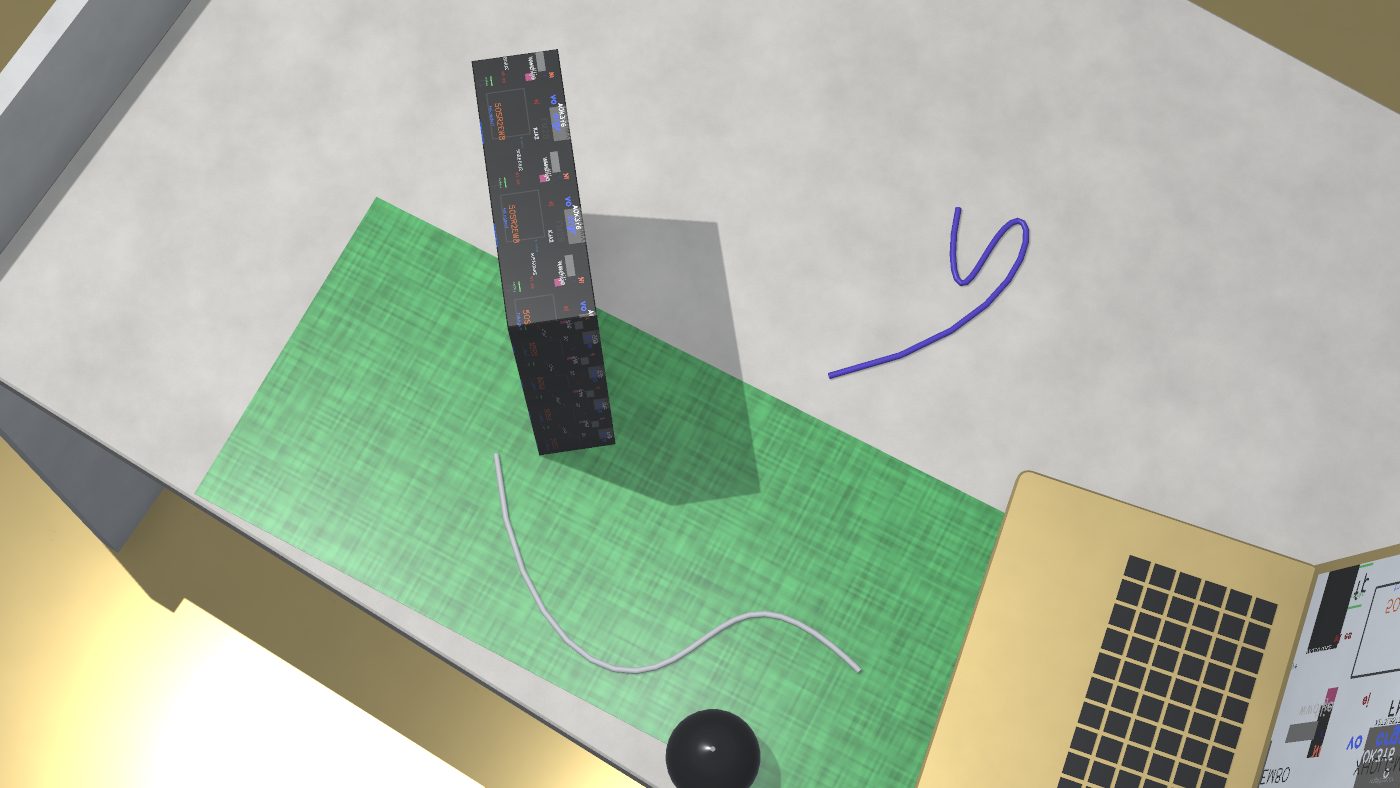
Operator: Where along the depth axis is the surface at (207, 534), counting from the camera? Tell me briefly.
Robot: The surface at (207, 534) sits 8.2 feet from the camera.
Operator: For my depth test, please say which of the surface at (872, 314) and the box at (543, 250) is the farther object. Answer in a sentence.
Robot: Between the surface at (872, 314) and the box at (543, 250), the one lying at greater depth is the surface at (872, 314).
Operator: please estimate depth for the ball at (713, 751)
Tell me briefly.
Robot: The depth of the ball at (713, 751) is 5.7 feet.
